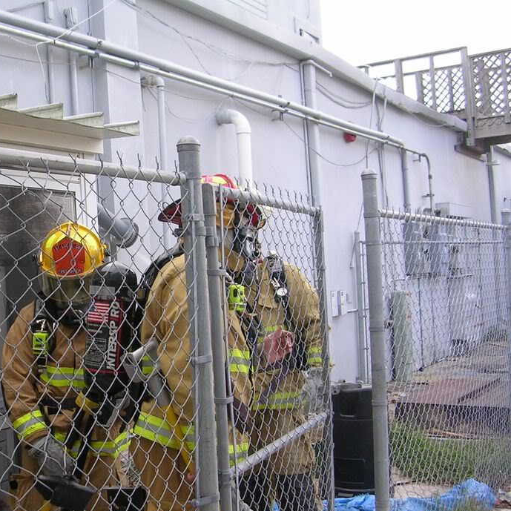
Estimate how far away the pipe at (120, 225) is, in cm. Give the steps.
Opposite edges: (97, 216), (138, 236)
Physical size ≈ 27.4 cm
Size in pixels = √((138 − 97)² + (236 − 216)²) = 46 px
Focal length ≈ 830 px
Depth = focal length × physical size ÷ size in pixels = 830 × 27.4 ÷ 46 = 494.4 cm
